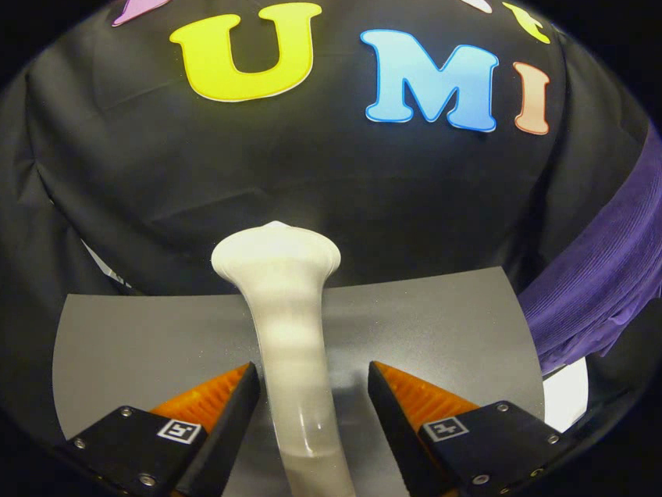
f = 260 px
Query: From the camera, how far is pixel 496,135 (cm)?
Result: 52.8 cm
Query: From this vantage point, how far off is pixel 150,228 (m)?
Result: 0.583 m
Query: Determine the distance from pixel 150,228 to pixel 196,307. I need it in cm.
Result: 53.3 cm
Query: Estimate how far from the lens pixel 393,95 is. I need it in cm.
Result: 46.9 cm
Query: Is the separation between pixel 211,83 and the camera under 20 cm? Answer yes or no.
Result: No
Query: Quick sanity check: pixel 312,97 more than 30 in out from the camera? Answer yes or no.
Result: No
